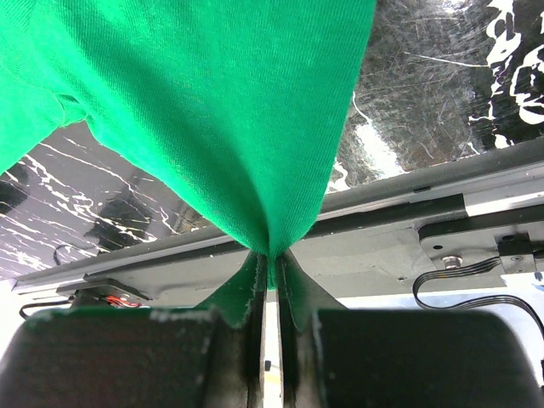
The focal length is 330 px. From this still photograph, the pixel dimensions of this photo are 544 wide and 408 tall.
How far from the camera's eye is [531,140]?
0.16 meters

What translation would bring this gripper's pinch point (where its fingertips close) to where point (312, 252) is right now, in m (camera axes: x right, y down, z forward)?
(0.033, 0.019, 0.135)

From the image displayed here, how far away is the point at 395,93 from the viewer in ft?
0.47

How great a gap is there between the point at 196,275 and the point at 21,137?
0.741 ft

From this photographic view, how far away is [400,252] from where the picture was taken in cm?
25.4

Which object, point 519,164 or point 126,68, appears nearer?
point 126,68

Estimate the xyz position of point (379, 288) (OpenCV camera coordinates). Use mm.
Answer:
(99, 77, 315)

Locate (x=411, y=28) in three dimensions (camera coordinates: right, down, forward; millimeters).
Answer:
(50, -66, 121)

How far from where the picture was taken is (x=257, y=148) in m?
0.14

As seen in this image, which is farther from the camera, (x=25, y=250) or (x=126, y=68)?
(x=25, y=250)

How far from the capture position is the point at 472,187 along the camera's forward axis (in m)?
0.20

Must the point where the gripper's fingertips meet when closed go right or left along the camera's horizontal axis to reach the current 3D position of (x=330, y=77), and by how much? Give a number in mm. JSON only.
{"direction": "right", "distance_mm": 22}

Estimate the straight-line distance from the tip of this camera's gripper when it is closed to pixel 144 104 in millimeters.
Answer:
87

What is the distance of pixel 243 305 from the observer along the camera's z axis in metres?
0.08

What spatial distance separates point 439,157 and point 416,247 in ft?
0.31

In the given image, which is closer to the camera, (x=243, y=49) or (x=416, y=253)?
(x=243, y=49)

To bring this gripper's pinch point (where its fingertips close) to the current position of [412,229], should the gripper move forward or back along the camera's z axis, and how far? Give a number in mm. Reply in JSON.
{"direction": "forward", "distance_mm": 78}

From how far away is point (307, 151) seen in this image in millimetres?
134

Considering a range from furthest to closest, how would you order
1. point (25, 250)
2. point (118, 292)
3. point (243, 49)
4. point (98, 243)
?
point (118, 292), point (25, 250), point (98, 243), point (243, 49)

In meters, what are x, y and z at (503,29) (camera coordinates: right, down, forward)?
(0.080, -0.063, 0.116)

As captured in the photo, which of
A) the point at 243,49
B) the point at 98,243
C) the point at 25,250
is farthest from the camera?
the point at 25,250

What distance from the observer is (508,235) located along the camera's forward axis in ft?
0.65

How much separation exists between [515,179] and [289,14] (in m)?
0.16

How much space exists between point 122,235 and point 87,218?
0.04 m

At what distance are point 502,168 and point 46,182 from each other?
0.33m

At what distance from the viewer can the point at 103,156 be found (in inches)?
8.82
